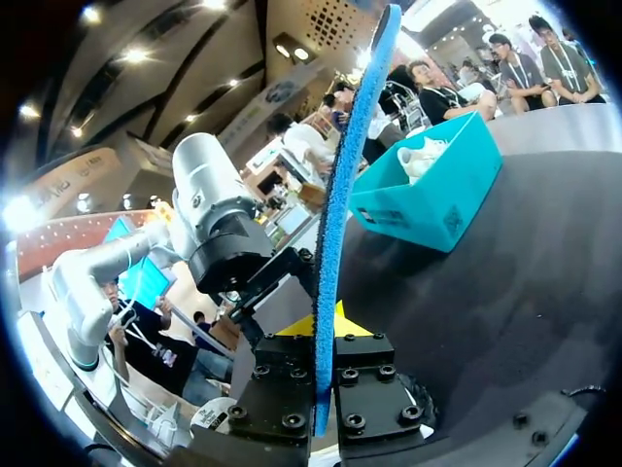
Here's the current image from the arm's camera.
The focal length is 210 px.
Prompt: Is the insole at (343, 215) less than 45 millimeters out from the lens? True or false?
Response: False

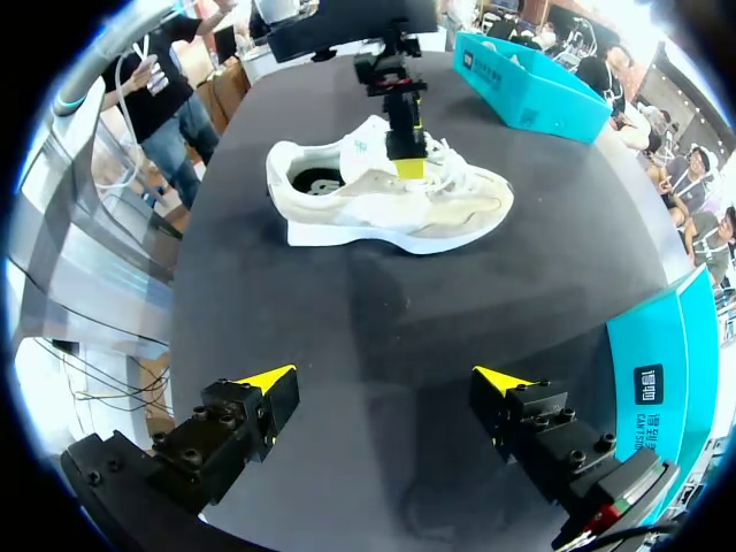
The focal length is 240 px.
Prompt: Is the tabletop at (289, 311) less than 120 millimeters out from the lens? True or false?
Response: False

